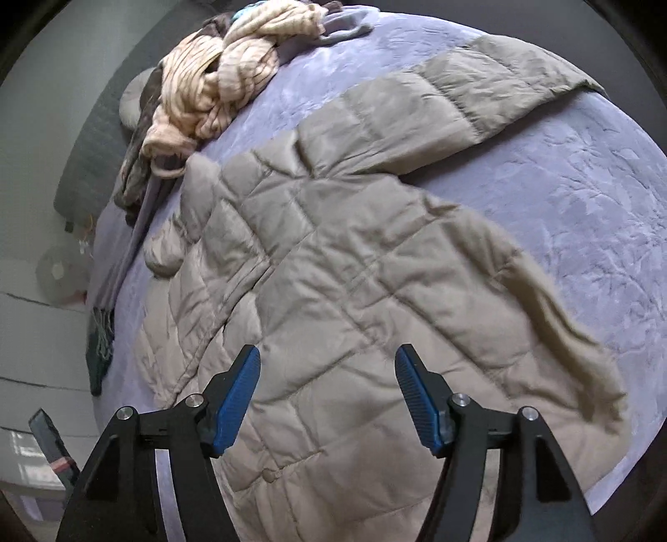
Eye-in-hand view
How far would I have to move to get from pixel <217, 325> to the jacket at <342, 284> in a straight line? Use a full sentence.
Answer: The actual distance between pixel <217, 325> and the jacket at <342, 284> is close to 17.9 cm.
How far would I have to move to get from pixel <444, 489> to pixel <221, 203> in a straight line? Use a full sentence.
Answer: The actual distance between pixel <444, 489> and pixel <221, 203> is close to 37.8 cm.
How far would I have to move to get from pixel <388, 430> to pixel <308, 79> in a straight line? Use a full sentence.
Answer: The actual distance between pixel <388, 430> and pixel <308, 79> is close to 51.5 cm.
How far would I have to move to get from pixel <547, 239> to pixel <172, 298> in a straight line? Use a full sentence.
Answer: The actual distance between pixel <547, 239> and pixel <172, 298> is close to 49.2 cm.
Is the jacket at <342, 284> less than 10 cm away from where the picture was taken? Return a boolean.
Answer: false
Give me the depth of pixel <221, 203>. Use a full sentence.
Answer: The distance from the camera to pixel <221, 203> is 33.1 cm.
